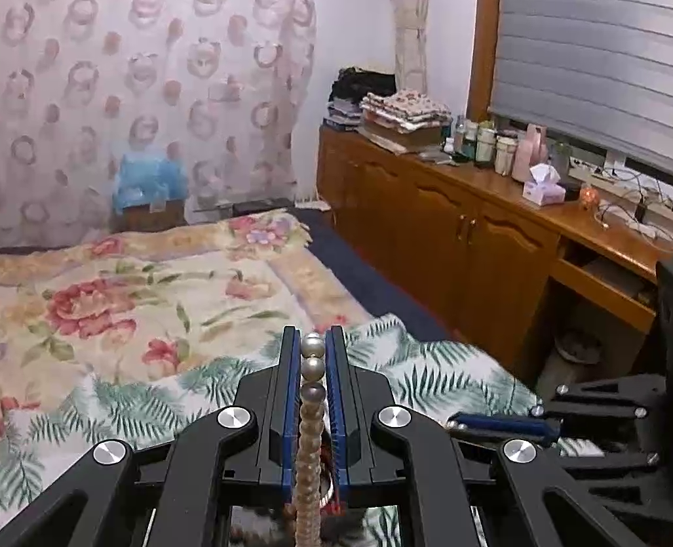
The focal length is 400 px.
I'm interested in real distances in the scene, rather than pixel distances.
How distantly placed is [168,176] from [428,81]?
1.493 m

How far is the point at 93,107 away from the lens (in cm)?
154.9

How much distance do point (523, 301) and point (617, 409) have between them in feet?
4.240

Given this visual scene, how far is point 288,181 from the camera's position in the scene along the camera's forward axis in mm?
2251

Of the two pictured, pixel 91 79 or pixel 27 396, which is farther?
pixel 91 79

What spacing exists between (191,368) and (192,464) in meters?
0.837

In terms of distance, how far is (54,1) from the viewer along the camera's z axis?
3.857ft

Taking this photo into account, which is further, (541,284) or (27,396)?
(541,284)

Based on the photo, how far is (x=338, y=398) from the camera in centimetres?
9.2

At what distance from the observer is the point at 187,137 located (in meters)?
1.883

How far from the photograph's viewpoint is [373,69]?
2174 mm

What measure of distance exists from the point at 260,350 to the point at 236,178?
142.6cm

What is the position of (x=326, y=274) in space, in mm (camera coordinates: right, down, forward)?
(-33, 3, 1266)

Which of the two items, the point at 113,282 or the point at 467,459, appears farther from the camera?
the point at 113,282

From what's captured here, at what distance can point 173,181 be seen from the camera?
187.5cm

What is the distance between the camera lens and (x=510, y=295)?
1401 millimetres

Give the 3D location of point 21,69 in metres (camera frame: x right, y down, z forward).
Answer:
(-1.436, -0.904, 1.243)

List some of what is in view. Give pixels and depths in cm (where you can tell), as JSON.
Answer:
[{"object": "wooden cabinet", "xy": [445, 219], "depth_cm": 160.1}, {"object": "long pearl necklace", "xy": [311, 422]}]
